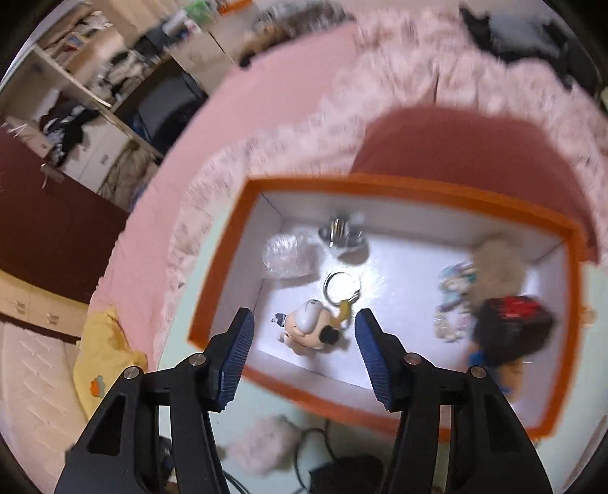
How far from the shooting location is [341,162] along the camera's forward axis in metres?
0.300

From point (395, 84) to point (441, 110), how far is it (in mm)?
273

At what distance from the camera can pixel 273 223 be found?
0.192 meters

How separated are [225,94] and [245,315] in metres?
0.979

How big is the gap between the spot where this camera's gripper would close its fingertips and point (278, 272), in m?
0.050

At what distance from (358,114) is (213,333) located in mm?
391

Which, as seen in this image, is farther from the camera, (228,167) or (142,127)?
(142,127)

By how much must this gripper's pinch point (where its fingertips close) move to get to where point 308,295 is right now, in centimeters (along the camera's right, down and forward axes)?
(0.3, -0.6, 5.0)

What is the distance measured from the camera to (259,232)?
0.180 metres

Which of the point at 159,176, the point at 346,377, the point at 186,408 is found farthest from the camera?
the point at 159,176

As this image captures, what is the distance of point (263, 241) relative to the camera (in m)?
0.186

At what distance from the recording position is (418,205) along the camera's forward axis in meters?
0.119

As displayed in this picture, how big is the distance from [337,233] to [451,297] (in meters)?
0.091

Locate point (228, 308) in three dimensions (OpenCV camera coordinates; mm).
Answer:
(-53, 38, 160)

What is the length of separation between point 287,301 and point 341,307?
47 millimetres

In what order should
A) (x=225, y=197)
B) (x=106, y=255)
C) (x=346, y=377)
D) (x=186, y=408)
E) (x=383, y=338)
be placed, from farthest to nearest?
(x=106, y=255) → (x=225, y=197) → (x=346, y=377) → (x=383, y=338) → (x=186, y=408)

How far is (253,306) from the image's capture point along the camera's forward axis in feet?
0.620

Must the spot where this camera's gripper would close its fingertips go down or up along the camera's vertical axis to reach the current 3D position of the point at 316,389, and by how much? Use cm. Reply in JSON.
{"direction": "down", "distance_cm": 4.3}

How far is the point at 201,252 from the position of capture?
0.249m

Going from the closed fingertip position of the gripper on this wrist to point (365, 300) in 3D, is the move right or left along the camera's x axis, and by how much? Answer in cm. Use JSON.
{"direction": "right", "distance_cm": 4.4}

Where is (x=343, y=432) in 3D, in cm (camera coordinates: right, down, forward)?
(3.0, 12.8, 13.2)

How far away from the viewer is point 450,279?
0.135 metres

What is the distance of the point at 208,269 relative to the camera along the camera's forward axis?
142 millimetres

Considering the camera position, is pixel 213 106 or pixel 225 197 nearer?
pixel 225 197

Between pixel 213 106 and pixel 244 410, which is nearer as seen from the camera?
pixel 244 410

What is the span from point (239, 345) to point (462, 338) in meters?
0.139

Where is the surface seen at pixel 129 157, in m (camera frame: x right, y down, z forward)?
(-1.294, -0.731, 1.280)
